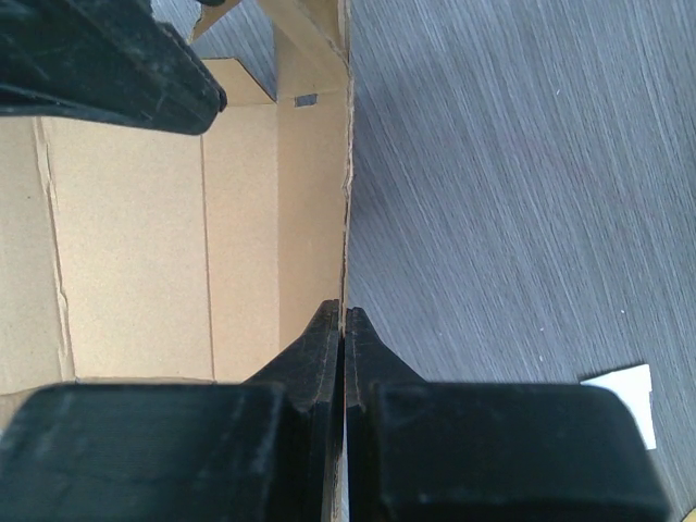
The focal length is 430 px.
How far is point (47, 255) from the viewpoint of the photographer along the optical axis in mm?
252

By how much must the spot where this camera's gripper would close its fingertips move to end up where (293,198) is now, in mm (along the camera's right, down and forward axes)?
(-29, -53, 90)

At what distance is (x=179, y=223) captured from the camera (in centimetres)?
25.4

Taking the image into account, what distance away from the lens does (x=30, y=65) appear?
0.067 m

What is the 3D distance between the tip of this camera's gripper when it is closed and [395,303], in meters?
0.134

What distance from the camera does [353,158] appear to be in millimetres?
257

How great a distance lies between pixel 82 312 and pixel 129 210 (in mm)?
74

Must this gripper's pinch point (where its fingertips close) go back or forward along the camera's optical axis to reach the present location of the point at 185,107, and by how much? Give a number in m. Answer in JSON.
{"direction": "back", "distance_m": 0.064}

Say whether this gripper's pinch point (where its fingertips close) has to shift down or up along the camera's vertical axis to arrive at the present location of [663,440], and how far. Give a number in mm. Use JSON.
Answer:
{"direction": "down", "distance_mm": 117}

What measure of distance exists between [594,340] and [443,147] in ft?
0.564

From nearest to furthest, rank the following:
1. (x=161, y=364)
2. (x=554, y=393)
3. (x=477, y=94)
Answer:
(x=554, y=393), (x=477, y=94), (x=161, y=364)

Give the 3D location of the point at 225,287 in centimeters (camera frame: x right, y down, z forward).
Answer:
(-7.8, 1.7, 26.7)

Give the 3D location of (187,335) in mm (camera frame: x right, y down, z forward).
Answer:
(-104, 48, 273)

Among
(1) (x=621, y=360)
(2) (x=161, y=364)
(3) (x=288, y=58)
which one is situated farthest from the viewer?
(1) (x=621, y=360)

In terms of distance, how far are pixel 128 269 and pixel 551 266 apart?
0.269 meters

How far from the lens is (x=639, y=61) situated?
254 millimetres

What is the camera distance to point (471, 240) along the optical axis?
0.272 m

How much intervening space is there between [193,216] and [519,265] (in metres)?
0.208

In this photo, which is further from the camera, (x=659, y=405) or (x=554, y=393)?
(x=659, y=405)

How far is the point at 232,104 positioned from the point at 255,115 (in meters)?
0.014

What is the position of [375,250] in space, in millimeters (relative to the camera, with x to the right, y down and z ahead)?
(16, -6, 270)

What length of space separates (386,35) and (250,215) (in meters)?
0.131

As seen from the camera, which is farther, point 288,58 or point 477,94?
point 477,94

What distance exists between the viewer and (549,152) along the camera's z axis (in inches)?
10.34

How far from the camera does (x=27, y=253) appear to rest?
9.83 inches

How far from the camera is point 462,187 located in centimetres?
26.4
